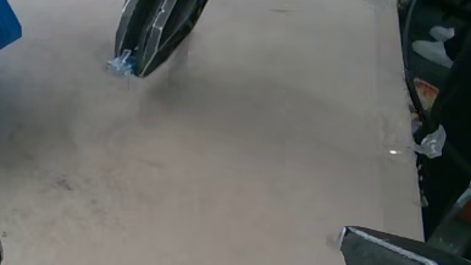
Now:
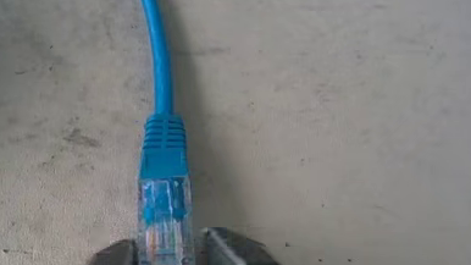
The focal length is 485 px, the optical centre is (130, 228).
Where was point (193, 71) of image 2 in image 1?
[139, 170]
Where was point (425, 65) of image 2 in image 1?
[275, 204]
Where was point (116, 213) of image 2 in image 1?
[64, 221]
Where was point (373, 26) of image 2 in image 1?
[258, 176]
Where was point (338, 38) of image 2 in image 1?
[232, 176]
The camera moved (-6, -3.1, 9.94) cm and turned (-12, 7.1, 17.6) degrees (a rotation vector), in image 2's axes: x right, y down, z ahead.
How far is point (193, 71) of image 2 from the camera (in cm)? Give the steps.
Match in image 1: (139, 170)
Lens distortion: small
With the camera's turn undone = (139, 170) rotated by (12, -7.1, -17.6) degrees = (43, 73)
Disparity in x = 43 − 193 = -150 px
Pixels from centre = 43 − 130 = -87 px
Depth = (focal length × move right − pixels from centre × move ahead) / disparity = (485 × (-6) − (-87) × 9.94) / (-150) = (-2910 − (-864.78)) / (-150) = -2045.22 / (-150) = 13.6 cm
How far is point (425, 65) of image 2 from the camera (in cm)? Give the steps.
Match in image 1: (275, 204)
Lens distortion: small
With the camera's turn undone = (275, 204) rotated by (12, -7.1, -17.6) degrees = (187, 68)
Disparity in x = 187 − 425 = -238 px
Pixels from centre = 187 − 130 = 57 px
Depth = (focal length × move right − pixels from centre × move ahead) / disparity = (485 × (-6) − 57 × 9.94) / (-238) = (-2910 − 566.58) / (-238) = -3476.58 / (-238) = 14.6 cm
